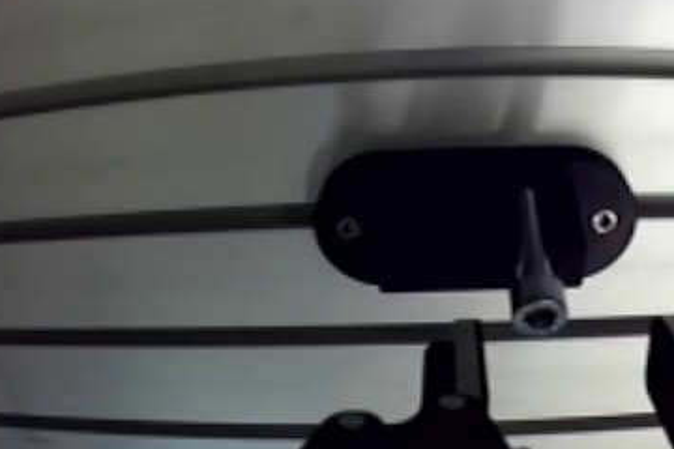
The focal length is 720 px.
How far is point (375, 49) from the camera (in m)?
0.206
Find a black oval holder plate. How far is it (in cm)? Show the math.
Pixel: (418, 208)
Endpoints: (313, 222), (635, 214)
Apparent size = √((635 − 313)² + (222 − 214)²) = 322 px
Physical size ≈ 10.3 cm
Depth = focal length × physical size / apparent size = 720 × 10.3 / 322 = 23.0 cm
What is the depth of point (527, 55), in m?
0.214
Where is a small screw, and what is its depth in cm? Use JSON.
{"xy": [605, 219], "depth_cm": 22.8}
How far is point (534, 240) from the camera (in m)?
0.205
